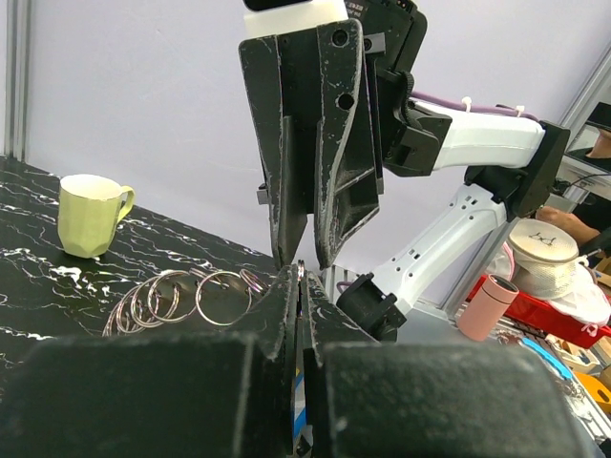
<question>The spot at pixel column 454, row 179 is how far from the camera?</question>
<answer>76.0 cm</answer>
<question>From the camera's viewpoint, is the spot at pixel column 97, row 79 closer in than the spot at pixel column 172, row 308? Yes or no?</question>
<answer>no</answer>
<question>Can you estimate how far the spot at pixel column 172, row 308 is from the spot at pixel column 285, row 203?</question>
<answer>43.8 cm</answer>
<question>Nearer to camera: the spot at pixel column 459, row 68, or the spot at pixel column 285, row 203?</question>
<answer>the spot at pixel column 285, row 203</answer>
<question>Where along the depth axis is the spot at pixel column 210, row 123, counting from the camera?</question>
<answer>74.7 cm</answer>
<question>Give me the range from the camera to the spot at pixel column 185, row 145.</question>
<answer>77.0 cm</answer>
